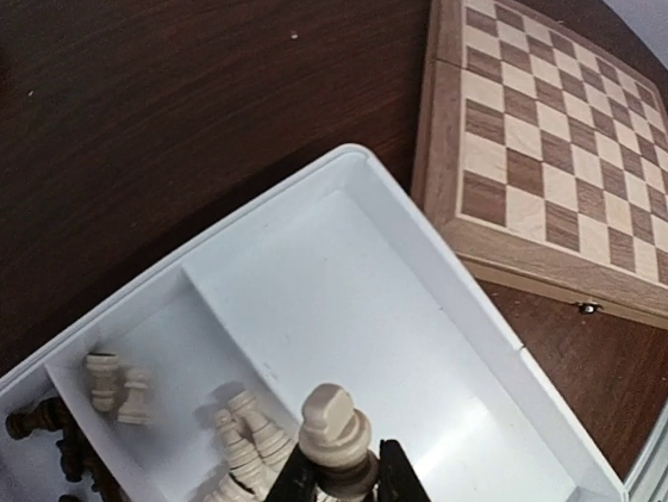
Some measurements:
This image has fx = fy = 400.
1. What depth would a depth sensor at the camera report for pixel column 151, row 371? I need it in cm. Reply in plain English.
I'd say 17.9 centimeters.
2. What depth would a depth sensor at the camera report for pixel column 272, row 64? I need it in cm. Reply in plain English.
I'd say 25.5 centimeters.
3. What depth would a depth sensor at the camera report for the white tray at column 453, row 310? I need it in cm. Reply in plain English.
I'd say 20.8 centimeters.
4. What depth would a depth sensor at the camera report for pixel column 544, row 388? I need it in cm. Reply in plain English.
I'd say 17.5 centimeters.
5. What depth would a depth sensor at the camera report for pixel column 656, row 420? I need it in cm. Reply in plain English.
I'd say 22.6 centimeters.
